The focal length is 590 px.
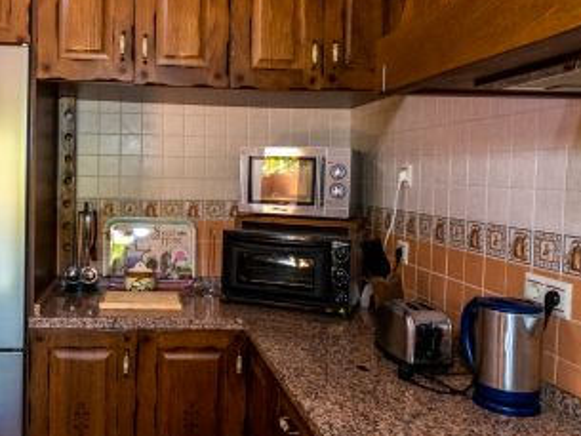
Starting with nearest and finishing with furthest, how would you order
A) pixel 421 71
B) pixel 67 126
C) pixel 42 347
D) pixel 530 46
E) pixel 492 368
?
pixel 530 46
pixel 421 71
pixel 492 368
pixel 42 347
pixel 67 126

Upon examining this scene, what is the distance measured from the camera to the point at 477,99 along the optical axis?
190 cm

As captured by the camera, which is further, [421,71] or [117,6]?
[117,6]

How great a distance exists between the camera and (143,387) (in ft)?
6.94

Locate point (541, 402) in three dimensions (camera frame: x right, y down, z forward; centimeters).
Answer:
(59, 44, 159)

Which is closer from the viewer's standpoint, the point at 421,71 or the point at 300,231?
the point at 421,71

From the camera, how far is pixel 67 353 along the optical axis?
2041mm

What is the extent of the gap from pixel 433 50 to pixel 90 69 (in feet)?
4.69

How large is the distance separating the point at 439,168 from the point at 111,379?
1.38 metres

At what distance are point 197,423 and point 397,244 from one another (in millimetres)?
1024

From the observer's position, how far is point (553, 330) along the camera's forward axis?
1.59m

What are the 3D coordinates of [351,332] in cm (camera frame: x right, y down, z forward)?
(19, 38, 207)

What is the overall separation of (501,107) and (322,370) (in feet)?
2.91

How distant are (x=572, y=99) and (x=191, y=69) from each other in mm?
1226

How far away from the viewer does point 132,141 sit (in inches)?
102

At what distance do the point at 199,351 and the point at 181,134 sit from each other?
3.37 feet

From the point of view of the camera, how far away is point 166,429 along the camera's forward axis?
2.16m

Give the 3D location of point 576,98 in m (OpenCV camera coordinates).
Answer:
(0.62, -0.27, 1.46)

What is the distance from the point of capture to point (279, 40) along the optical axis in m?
2.22

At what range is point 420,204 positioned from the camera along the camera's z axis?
224 centimetres

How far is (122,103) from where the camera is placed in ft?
8.47

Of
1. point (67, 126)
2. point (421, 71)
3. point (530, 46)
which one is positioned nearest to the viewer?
point (530, 46)

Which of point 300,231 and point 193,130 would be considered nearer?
point 300,231
